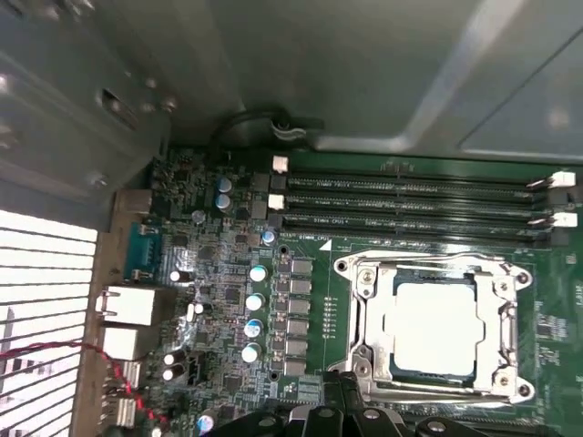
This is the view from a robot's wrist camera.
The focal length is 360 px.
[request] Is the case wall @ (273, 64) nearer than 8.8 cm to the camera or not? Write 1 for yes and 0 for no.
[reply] 0
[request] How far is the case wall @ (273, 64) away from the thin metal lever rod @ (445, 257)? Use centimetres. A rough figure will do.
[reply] 13
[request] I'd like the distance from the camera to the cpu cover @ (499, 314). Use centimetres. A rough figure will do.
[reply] 18
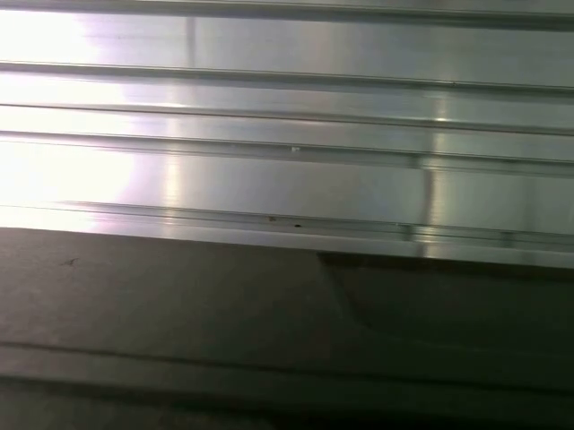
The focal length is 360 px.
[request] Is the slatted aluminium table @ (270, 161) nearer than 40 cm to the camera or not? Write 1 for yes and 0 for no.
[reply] 1
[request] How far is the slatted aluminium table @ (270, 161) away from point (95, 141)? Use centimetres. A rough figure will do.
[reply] 11
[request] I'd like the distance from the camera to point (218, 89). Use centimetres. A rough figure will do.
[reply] 20
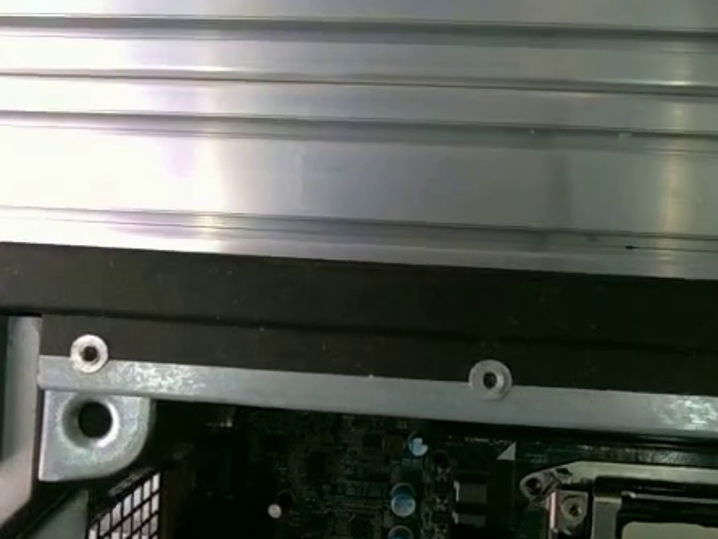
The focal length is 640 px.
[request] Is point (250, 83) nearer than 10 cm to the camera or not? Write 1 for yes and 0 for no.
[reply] 0
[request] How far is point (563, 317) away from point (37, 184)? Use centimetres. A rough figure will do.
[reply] 26
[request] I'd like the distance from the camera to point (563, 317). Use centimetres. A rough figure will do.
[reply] 7
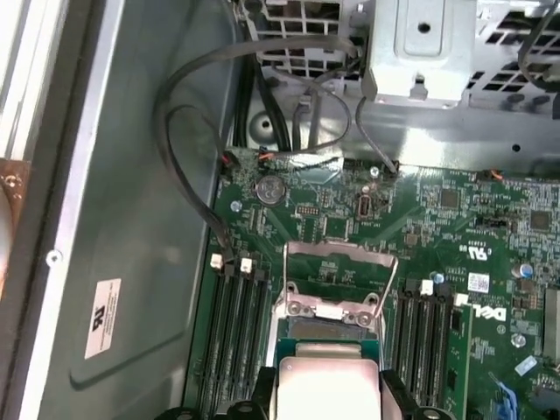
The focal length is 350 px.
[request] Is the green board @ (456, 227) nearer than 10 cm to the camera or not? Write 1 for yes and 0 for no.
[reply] 0
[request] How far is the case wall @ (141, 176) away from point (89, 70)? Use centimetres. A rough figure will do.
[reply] 5
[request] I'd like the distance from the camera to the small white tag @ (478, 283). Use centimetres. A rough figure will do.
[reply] 23
